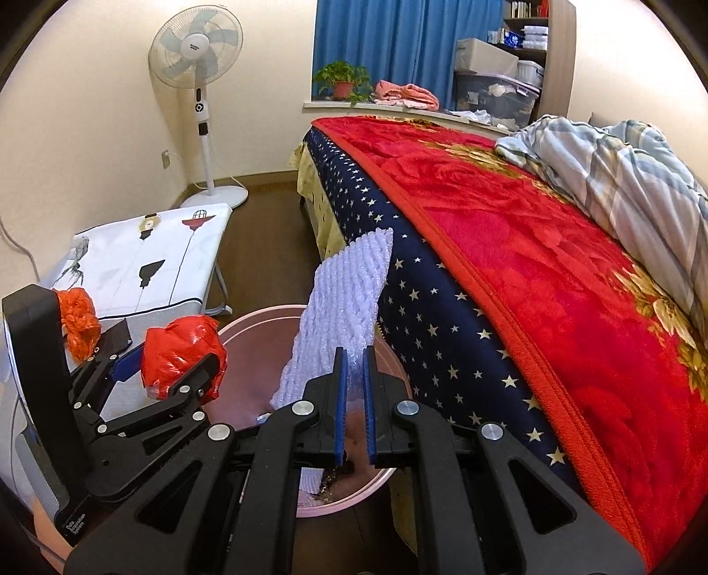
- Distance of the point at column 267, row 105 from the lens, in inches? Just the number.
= 47.2
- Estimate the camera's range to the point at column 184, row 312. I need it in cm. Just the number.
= 31.1
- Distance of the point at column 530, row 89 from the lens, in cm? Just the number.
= 136.4
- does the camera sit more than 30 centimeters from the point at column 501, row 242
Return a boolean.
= False
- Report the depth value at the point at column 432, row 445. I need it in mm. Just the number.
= 61
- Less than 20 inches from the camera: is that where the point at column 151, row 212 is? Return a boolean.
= False
